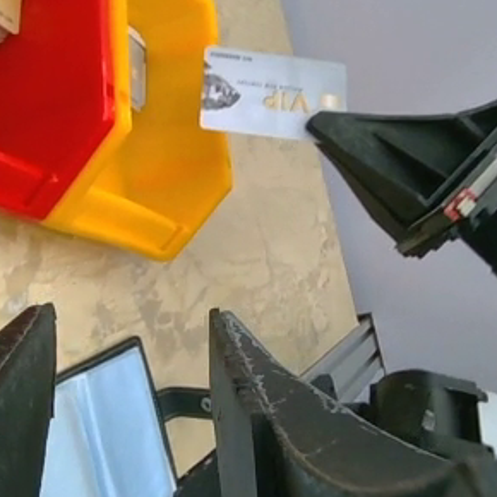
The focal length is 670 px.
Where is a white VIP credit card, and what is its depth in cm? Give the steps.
Location: (264, 95)
Edges: (203, 86), (344, 105)
Size in the image = √((344 - 203)² + (105 - 86)²) = 142 px
Real size ≈ 8.3 cm
Depth = focal length · real size / size in the image = 670 · 8.3 / 142 = 39.2 cm
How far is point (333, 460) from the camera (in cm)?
6.8
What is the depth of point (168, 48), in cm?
46.4
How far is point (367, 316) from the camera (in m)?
0.849
